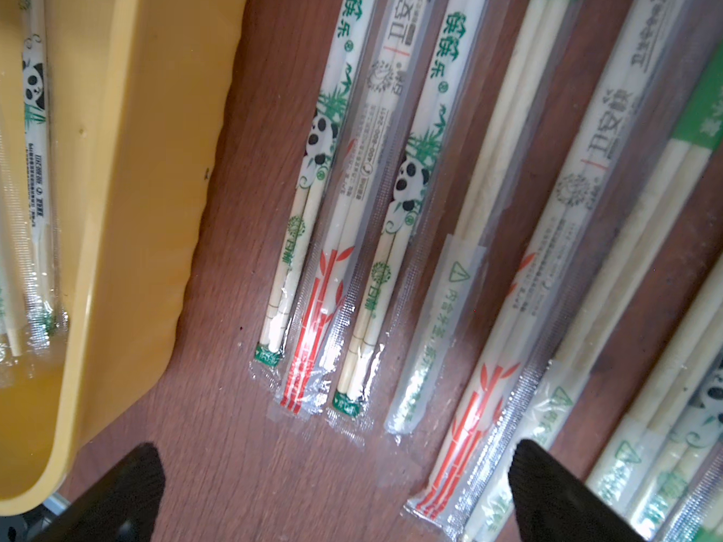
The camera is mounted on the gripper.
(1) The gripper must shift which way to line up with the yellow tray near (145, 1), left or right?
Solution: My answer: left.
(2) How much higher or lower than the tool line is the yellow tray near (145, 1), as seen by the wrist camera?
Solution: About 3.9in up.
(3) Is the gripper going to be short of the yellow tray near (145, 1) even after moving 2.7in in the direction it points? Answer yes or no.
Solution: No
